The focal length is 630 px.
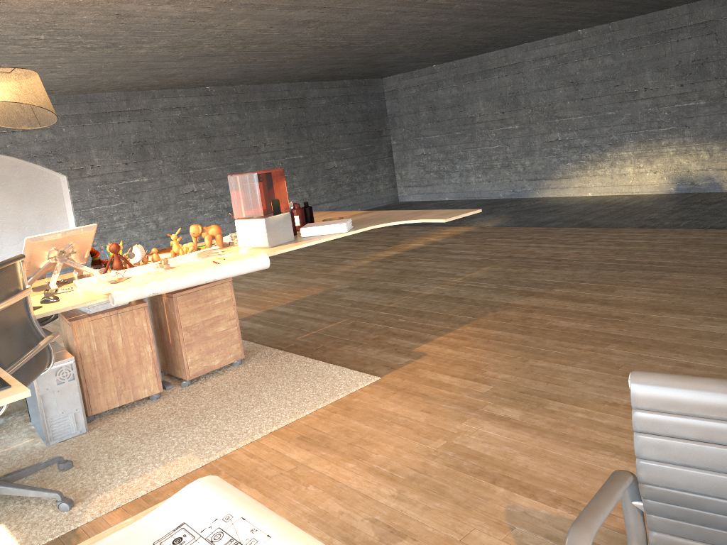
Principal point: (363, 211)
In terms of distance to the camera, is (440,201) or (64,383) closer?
(64,383)

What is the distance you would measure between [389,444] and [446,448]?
0.25m

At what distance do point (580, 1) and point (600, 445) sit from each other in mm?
5986

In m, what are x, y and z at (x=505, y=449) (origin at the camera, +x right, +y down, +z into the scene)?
(0.56, 0.95, 2.49)

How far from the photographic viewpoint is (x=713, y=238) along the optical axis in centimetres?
561

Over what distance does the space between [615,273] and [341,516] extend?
135 inches

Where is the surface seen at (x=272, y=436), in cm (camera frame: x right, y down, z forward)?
(-42, 104, 290)

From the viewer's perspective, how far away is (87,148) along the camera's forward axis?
29.7ft

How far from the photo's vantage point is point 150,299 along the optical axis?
383 centimetres

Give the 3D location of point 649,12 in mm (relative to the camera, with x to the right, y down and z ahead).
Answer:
(4028, -2803, 8812)

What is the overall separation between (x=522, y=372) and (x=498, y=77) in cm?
847

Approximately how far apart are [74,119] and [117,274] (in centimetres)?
655

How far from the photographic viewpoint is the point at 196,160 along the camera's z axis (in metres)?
10.2

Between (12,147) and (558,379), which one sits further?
(12,147)

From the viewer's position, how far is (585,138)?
9.95 metres

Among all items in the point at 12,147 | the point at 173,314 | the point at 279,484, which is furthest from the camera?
the point at 12,147

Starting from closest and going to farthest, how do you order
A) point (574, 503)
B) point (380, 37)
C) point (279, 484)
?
1. point (574, 503)
2. point (279, 484)
3. point (380, 37)

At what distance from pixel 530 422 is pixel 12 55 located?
5578 millimetres

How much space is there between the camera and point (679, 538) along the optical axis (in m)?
1.03

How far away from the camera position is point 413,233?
27.0 feet

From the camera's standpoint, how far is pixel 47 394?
311cm

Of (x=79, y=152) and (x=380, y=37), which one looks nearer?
(x=380, y=37)

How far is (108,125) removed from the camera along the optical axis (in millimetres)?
9263
